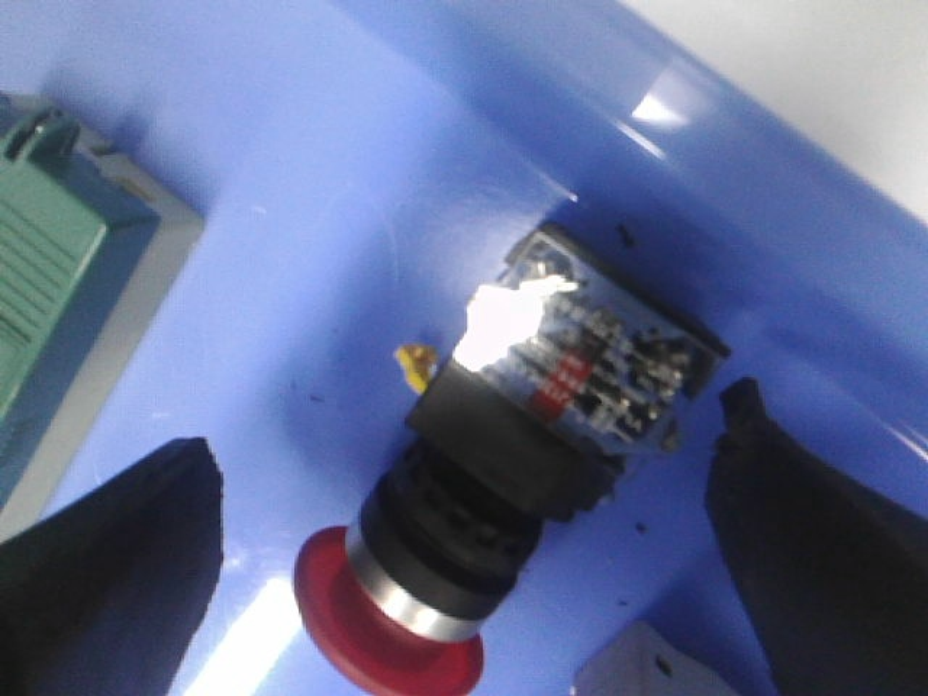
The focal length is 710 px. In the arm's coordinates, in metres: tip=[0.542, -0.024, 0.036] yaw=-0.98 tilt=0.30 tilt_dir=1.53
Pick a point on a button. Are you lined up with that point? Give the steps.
Button: at (508, 464)
Going straight down, the gripper lands at: (462, 522)
Offset right in the picture ≈ 0.009 m
Offset up in the picture ≈ 0.015 m
Picture right, in the arm's axes = (cos(yaw), sin(yaw)) = (cos(-0.98), sin(-0.98)) = (0.557, -0.830)
Picture up, in the arm's axes = (-sin(yaw), cos(yaw)) = (0.830, 0.557)
Move = offset right * picture right + offset up * picture up = 0.009 * (0.557, -0.830) + 0.015 * (0.830, 0.557) = (0.017, 0.001) m
Goal = tip + move = (0.542, -0.024) + (0.017, 0.001) = (0.559, -0.023) m
Length of the move = sqrt(0.017^2 + 0.001^2) = 0.017 m
Lined up (within 0.02 m)? 0.017 < 0.02, so yes
